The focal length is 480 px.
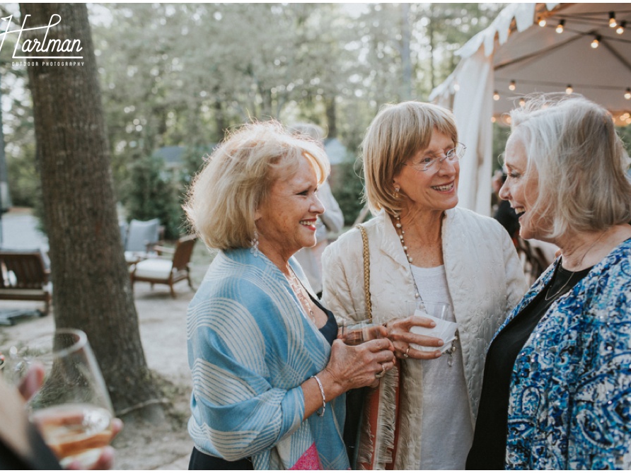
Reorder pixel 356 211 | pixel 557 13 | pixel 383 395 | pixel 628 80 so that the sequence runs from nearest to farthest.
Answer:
pixel 383 395
pixel 557 13
pixel 628 80
pixel 356 211

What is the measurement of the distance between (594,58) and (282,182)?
657 cm

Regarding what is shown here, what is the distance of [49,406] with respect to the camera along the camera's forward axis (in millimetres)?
738

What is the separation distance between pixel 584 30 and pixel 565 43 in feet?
1.01

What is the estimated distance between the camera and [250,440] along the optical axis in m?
1.39

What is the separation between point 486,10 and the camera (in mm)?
19772

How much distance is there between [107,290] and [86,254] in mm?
317

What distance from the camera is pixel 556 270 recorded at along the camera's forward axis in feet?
5.30

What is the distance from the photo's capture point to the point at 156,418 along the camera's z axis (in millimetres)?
4024

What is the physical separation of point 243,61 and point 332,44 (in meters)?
3.35

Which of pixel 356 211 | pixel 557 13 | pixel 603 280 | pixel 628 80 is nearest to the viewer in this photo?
pixel 603 280

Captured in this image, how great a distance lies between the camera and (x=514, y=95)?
21.8 ft

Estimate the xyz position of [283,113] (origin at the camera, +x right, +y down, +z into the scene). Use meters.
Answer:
(-1.41, -5.42, 21.14)

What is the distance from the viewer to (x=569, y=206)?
1.39 m

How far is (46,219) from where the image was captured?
11.9ft

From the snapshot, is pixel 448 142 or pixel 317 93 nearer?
pixel 448 142

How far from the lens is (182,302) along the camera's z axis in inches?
340

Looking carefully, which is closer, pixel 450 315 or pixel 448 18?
pixel 450 315

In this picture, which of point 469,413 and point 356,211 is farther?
point 356,211

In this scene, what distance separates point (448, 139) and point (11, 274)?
35.9 ft

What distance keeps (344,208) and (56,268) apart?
13.4 metres

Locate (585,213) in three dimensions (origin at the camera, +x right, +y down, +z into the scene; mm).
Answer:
(780, -68, 1372)

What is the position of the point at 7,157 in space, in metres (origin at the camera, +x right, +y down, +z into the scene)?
(-12.95, -3.33, 20.44)
